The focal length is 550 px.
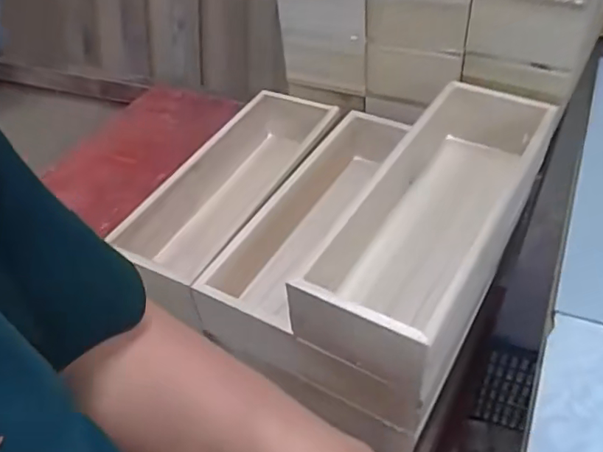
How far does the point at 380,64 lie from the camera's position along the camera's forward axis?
0.61 metres

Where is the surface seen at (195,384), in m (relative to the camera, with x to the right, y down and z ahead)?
(-0.053, 0.080, 0.279)

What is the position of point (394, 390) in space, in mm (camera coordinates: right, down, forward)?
(63, 113, 378)

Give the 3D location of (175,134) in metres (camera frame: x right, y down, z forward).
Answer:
(-0.248, -0.181, 1.092)

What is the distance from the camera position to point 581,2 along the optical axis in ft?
1.57

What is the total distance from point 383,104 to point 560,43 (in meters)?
0.20

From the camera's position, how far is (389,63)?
600 mm

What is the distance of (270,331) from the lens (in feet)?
1.39

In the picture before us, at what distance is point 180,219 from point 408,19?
312 mm

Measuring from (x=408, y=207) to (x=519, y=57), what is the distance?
0.20m

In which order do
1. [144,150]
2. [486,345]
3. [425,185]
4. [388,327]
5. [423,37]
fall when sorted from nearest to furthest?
[388,327] < [425,185] < [423,37] < [486,345] < [144,150]

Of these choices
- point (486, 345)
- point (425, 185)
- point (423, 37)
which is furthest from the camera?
point (486, 345)

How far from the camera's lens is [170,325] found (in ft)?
1.01

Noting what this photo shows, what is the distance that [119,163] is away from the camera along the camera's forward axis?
1.05 metres

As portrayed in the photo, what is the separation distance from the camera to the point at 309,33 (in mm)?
622

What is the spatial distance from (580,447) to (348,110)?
1.354 feet

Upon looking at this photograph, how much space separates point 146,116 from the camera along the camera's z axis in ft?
3.73

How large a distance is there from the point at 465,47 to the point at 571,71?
3.97 inches

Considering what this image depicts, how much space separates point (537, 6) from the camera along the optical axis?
496 millimetres

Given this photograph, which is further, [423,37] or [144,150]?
[144,150]

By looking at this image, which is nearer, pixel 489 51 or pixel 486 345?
pixel 489 51

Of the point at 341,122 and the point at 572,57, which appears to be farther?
the point at 341,122

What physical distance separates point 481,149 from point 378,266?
18.1cm
